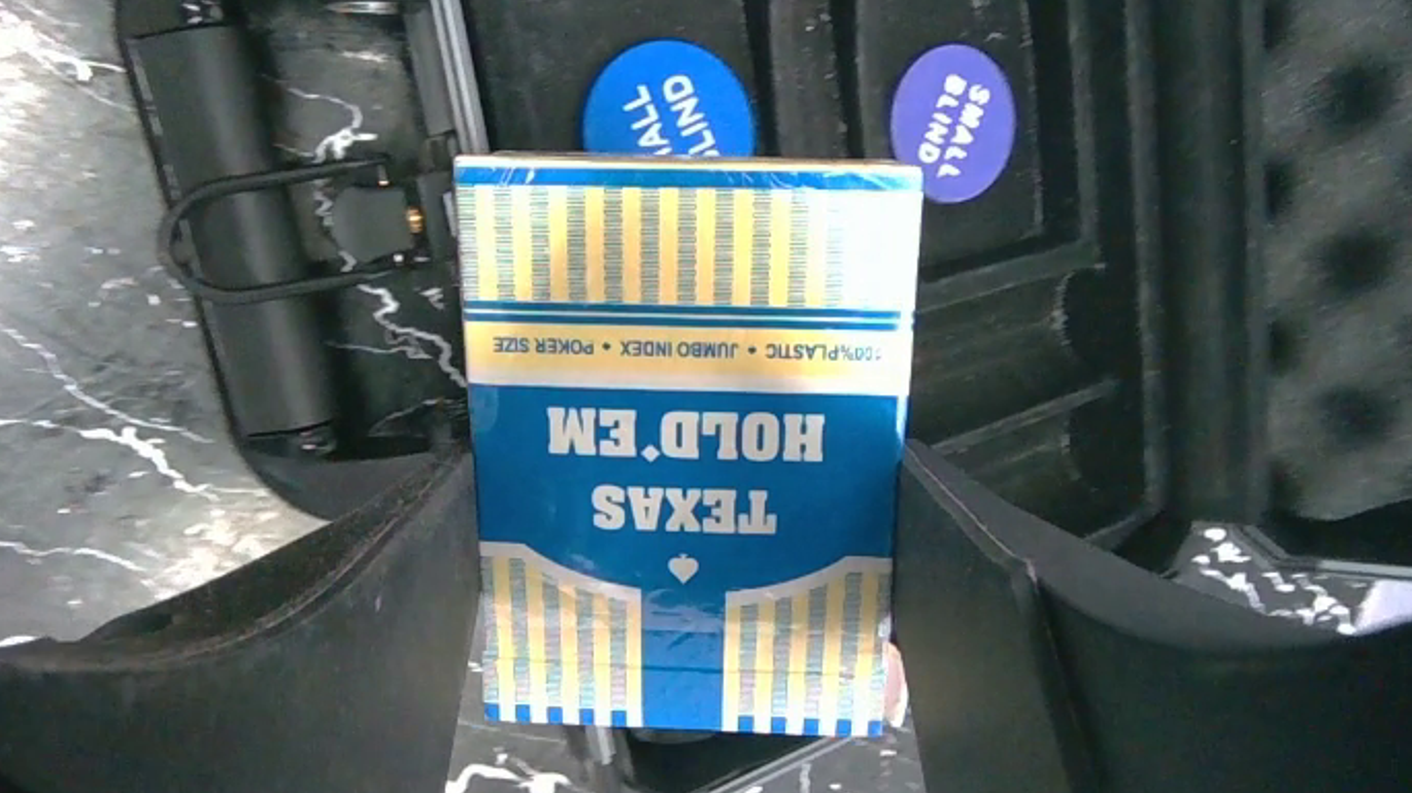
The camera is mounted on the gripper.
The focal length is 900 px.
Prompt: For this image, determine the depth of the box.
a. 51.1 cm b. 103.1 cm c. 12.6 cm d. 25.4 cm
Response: c

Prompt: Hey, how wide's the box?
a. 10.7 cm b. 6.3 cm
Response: b

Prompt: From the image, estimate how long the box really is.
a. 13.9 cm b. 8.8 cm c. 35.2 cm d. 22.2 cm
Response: b

